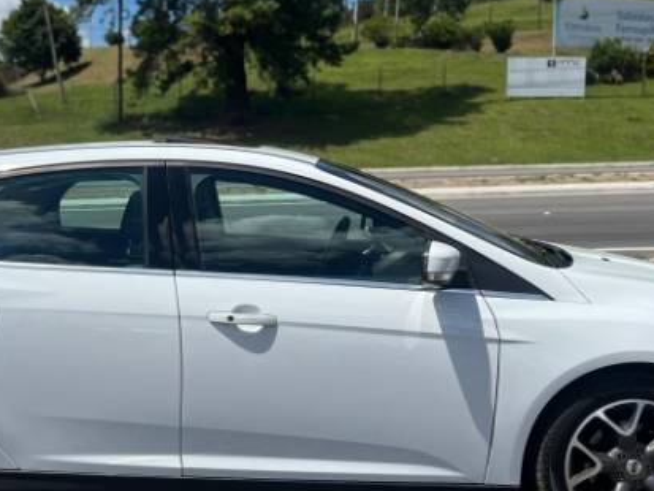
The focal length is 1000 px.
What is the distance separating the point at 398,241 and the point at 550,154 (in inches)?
1023

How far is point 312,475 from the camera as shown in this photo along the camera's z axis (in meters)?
3.69

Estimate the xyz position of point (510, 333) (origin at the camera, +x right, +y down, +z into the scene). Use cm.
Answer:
(66, 32, 369)

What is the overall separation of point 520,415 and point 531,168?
22548mm

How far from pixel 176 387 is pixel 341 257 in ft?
2.57

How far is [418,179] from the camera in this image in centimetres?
2289

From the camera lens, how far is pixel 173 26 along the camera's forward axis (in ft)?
107

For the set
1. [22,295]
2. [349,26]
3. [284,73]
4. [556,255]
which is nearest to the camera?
[22,295]

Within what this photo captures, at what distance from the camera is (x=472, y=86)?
1595 inches

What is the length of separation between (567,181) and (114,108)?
2568cm

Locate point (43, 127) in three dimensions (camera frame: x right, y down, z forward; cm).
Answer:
(-1113, -463, 3836)

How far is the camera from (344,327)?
3636mm

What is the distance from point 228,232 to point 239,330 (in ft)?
1.37

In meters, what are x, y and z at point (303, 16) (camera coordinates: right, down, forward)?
(-0.78, -7.51, 32.58)

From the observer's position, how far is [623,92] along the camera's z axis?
3833 centimetres

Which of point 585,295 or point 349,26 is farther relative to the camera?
point 349,26

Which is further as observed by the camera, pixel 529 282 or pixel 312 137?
pixel 312 137

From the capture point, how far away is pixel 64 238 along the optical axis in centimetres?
378

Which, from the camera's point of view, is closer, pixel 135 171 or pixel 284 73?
pixel 135 171

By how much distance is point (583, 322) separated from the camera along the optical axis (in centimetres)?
372

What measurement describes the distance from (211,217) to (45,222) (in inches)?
25.7

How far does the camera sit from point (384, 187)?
403 cm

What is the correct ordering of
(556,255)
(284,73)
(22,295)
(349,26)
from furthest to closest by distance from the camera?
(349,26) > (284,73) > (556,255) > (22,295)
